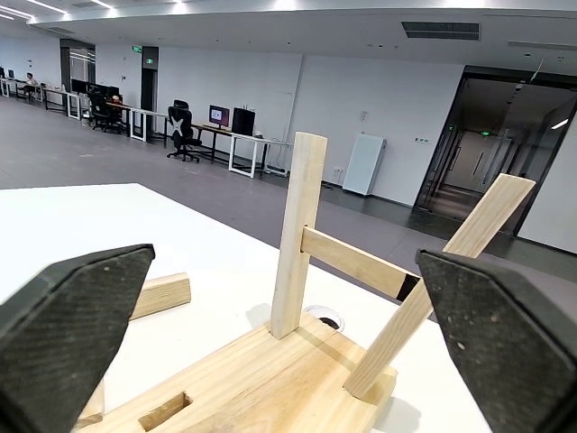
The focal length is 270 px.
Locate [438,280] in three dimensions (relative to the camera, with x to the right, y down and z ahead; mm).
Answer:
(46, 15, 84)

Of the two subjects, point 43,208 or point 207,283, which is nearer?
point 207,283

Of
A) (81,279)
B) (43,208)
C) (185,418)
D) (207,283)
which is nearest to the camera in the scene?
(81,279)

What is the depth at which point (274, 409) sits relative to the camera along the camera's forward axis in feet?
0.731

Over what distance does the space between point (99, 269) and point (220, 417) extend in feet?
0.632

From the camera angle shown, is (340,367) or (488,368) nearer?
(488,368)

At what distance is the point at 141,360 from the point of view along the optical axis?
0.844ft

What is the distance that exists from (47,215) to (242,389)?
1.677ft

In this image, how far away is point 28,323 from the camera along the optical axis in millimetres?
48

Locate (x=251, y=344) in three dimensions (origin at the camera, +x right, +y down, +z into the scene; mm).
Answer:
(-36, 115, 283)

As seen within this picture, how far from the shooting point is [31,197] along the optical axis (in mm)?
556

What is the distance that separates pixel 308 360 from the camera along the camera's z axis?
0.278 meters

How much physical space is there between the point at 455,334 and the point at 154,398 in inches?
8.79

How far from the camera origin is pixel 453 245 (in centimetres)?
19.9

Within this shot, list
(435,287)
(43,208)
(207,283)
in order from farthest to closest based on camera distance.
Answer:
(43,208)
(207,283)
(435,287)

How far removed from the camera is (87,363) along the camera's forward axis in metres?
0.063

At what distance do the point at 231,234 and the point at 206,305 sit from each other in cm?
26.2

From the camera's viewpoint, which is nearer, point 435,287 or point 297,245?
point 435,287

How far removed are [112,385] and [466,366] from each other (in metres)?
0.264

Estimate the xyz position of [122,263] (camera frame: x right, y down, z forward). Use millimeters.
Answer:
(-46, 9, 77)

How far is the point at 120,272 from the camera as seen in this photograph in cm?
7.6

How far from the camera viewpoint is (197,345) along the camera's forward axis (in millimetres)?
287

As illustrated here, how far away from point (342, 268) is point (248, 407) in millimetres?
141
